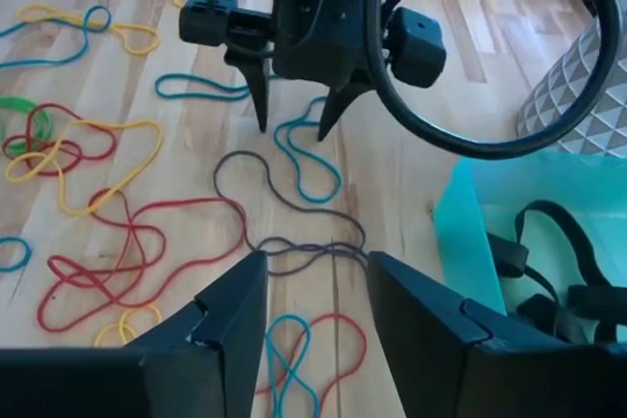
- Right or left: which direction should I push the mint-green bin near <609, 189> to close its gap with the photo's centre line?
[A] right [B] left
- B
- With columns numbered from the right edge, is the column shift that would bring the white patterned plant pot near <619, 132> to the centre positive or negative?
[A] negative [B] positive
- B
- Which way, right or left, should the white patterned plant pot near <619, 132> be pushed, as seen from the camera, to bring it to the middle of the picture?
[A] left [B] right
- A
